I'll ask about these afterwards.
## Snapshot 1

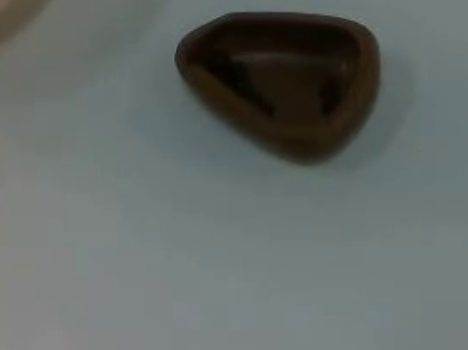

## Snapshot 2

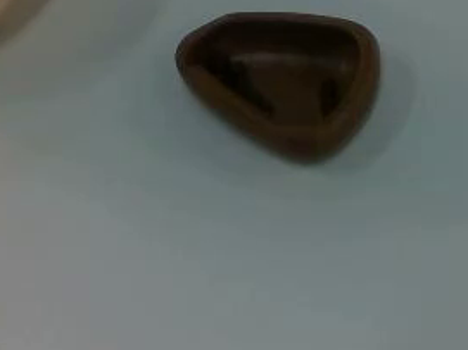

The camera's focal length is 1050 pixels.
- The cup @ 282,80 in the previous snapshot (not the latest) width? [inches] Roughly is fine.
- Approx. 4 in.
